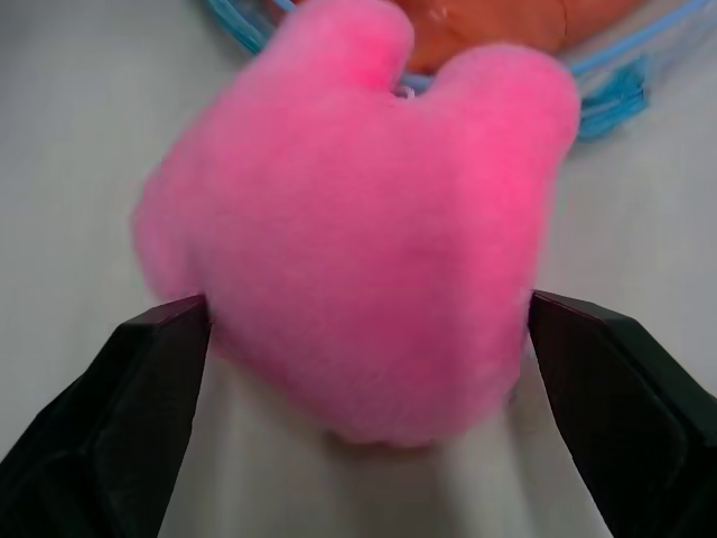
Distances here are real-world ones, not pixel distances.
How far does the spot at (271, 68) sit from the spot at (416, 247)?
Between the spot at (416, 247) and the spot at (271, 68), the distance is 2.0in.
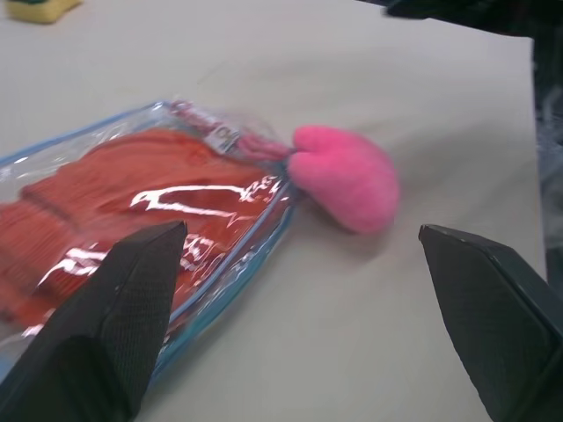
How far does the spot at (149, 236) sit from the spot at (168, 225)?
Between the spot at (168, 225) and the spot at (149, 236), the distance is 0.5in.
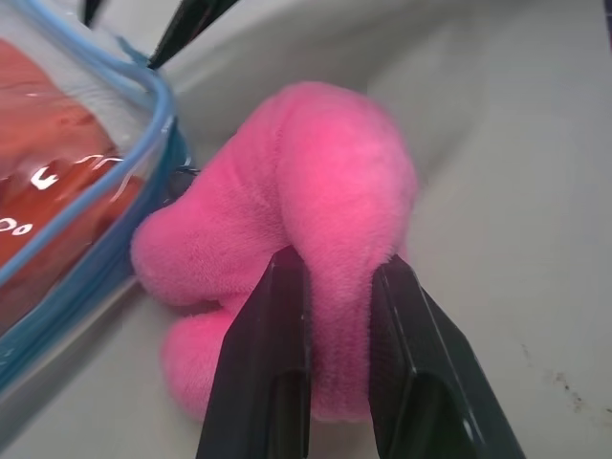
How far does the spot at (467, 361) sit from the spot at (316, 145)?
Between the spot at (316, 145) and the spot at (467, 361), the distance is 2.1in.
